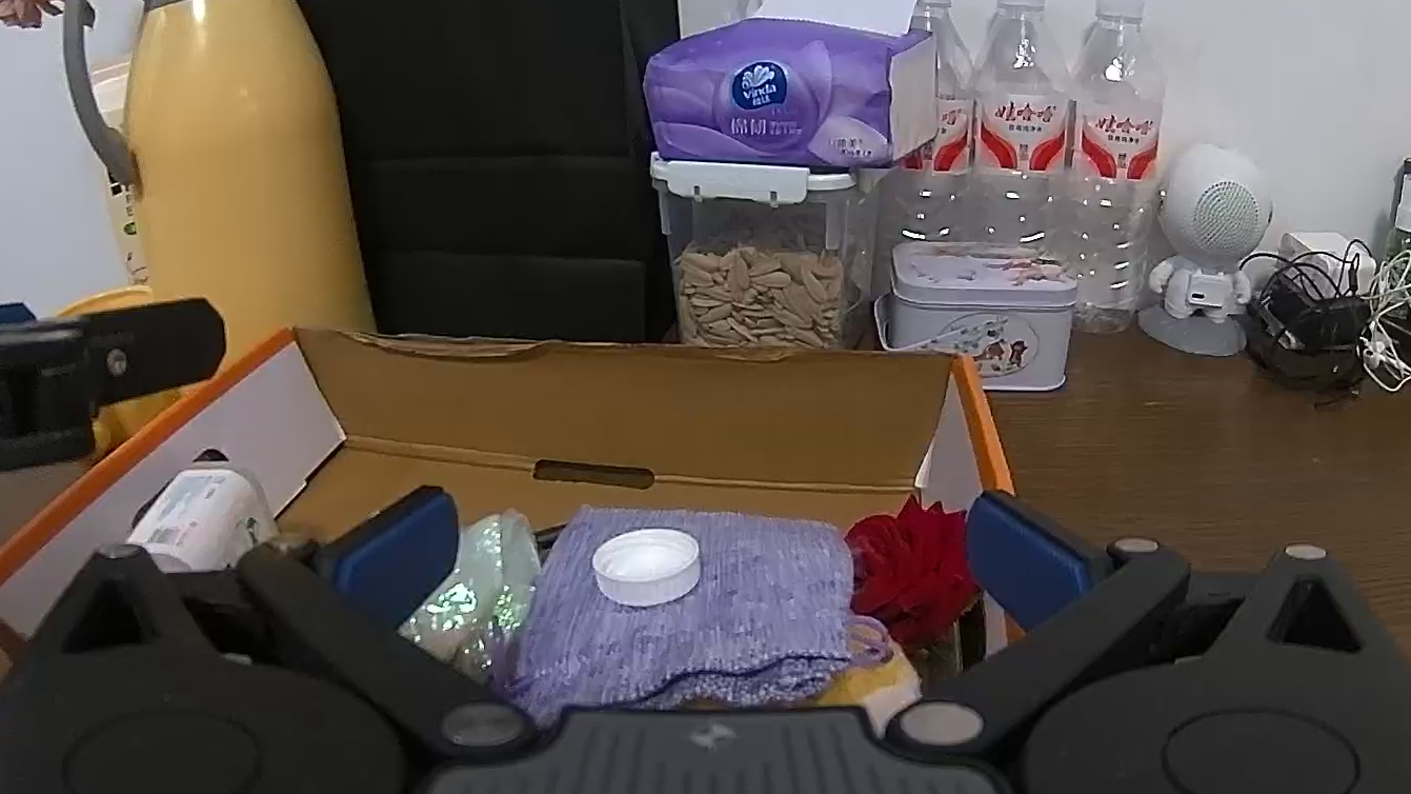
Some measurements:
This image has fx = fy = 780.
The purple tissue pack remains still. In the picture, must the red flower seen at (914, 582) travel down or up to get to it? up
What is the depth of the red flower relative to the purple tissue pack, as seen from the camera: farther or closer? closer
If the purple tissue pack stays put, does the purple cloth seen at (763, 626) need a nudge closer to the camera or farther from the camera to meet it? farther
